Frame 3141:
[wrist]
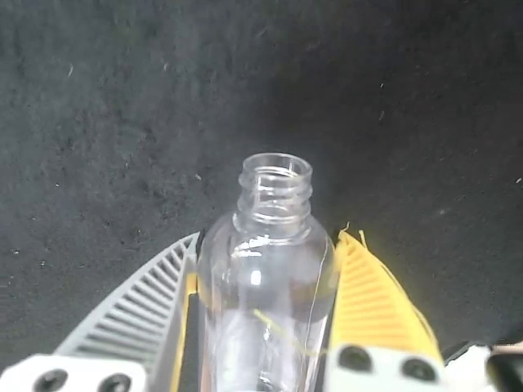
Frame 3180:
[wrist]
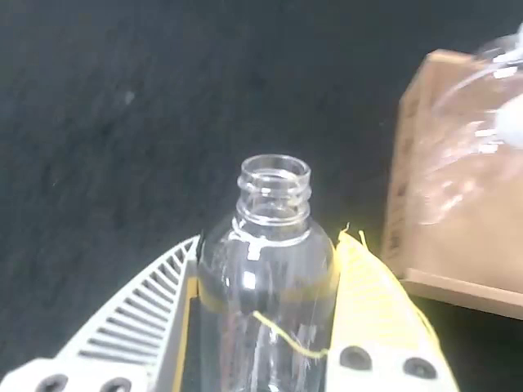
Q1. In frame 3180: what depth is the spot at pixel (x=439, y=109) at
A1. about 24.9cm

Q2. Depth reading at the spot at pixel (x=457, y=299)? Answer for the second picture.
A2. about 19.8cm

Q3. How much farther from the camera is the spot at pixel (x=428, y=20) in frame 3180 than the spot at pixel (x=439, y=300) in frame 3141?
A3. 10.8cm

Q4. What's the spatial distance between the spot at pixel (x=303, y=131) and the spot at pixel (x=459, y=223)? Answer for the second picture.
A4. about 12.6cm

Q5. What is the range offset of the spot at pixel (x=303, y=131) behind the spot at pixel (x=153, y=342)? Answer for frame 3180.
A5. about 19.6cm

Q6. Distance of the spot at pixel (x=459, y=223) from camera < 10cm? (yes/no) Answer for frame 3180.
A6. no

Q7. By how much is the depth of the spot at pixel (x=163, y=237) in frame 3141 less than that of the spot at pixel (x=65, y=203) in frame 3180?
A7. 8.5cm

